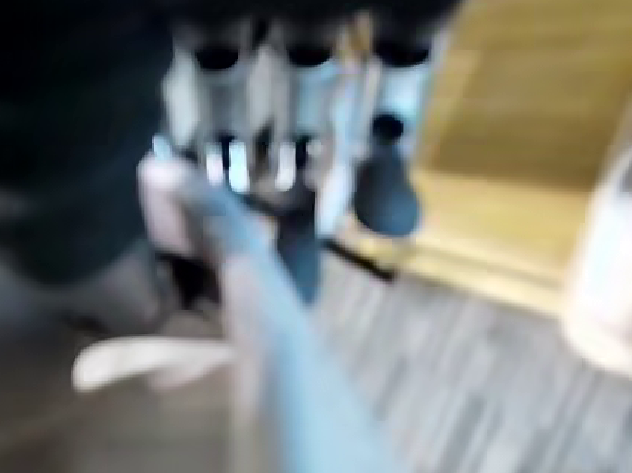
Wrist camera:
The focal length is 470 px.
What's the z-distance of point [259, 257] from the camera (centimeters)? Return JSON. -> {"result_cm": 10.1}
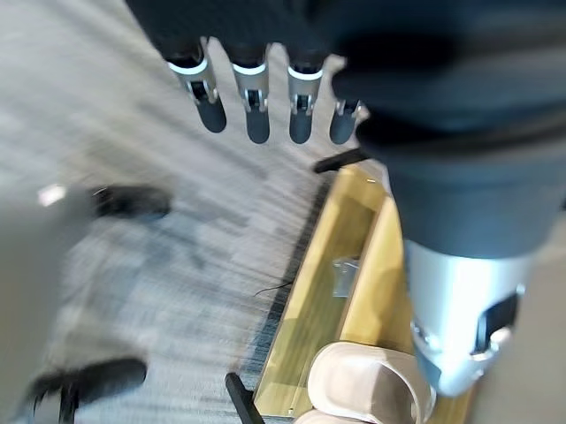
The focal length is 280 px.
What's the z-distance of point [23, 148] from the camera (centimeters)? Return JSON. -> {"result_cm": 48.4}
